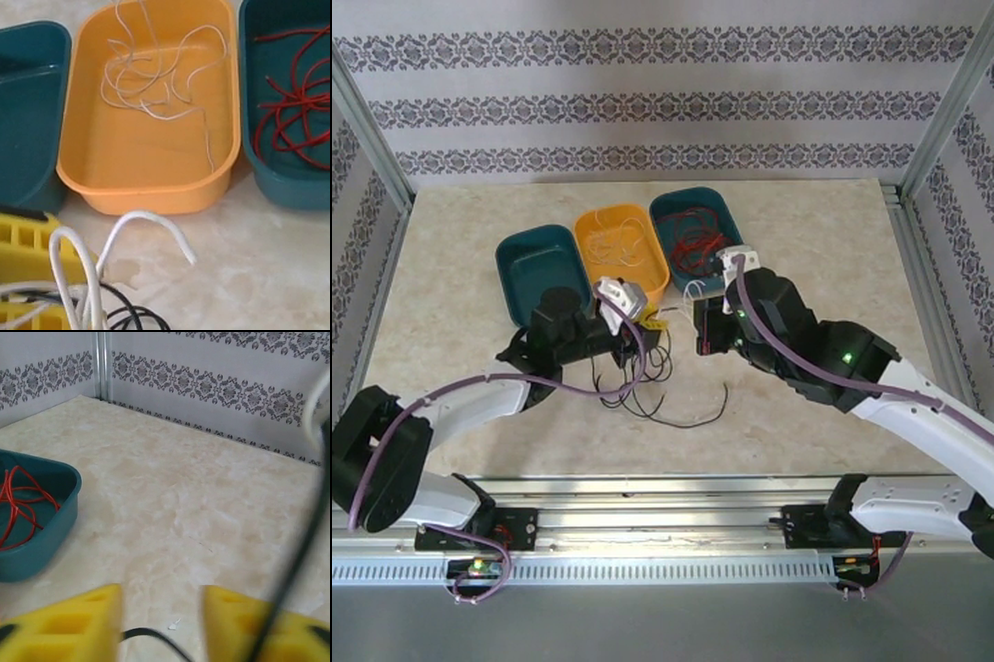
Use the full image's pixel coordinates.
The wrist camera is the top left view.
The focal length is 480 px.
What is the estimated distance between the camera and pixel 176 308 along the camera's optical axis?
0.401 m

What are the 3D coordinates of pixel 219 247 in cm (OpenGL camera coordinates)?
(4.7, -7.3, -42.8)

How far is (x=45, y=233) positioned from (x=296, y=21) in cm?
41.6

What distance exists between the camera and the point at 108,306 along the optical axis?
16.15 inches

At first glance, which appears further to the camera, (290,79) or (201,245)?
(290,79)

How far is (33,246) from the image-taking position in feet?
0.708

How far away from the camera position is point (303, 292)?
396 mm

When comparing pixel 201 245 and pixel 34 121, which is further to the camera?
pixel 34 121

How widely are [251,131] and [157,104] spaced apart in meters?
0.105

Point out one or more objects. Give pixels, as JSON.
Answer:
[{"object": "white cable", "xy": [139, 216]}]

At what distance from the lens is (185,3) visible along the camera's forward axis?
1.739 ft

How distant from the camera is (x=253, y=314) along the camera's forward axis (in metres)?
0.391

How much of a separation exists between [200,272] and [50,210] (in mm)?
150

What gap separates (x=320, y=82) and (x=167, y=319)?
0.278 meters

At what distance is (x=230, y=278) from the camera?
0.411m

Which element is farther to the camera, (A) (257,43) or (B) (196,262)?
(A) (257,43)

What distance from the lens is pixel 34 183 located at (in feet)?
1.607

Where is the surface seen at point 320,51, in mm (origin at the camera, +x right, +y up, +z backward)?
(157, 114, -533)
